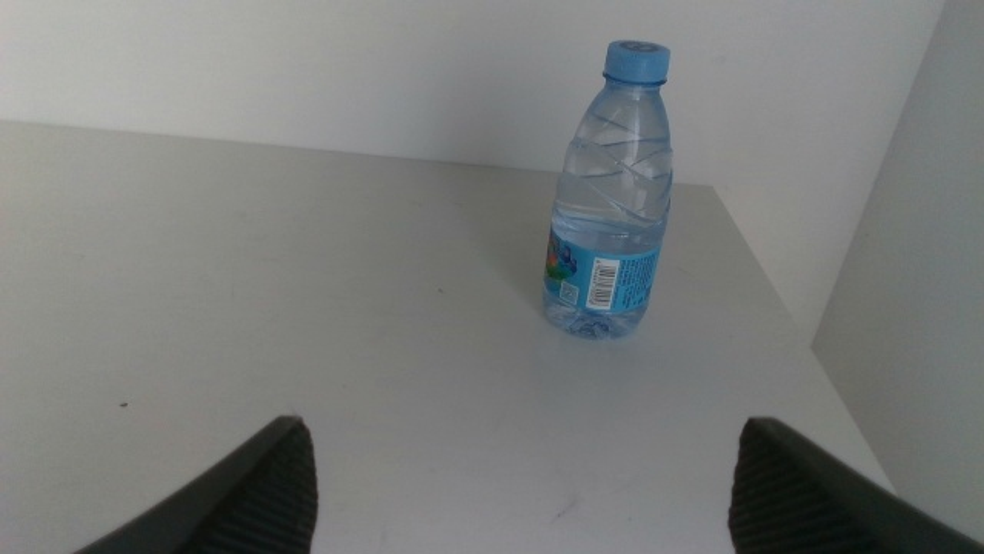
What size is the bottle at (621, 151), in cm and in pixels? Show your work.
True size ≈ 16.6 cm
Endpoints: (587, 336), (642, 42)
Size in pixels = √((642 - 587)² + (336 - 42)²) = 299 px
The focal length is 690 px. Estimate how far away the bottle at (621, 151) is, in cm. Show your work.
Distance = focal length × true size / size in pixels = 690 × 16.6 / 299 = 38.3 cm
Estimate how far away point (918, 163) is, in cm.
57.5
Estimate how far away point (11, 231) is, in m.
0.464
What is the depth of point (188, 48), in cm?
59.0
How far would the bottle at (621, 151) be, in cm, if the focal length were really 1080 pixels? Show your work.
Distance = focal length × true size / size in pixels = 1080 × 16.6 / 299 = 60.0 cm
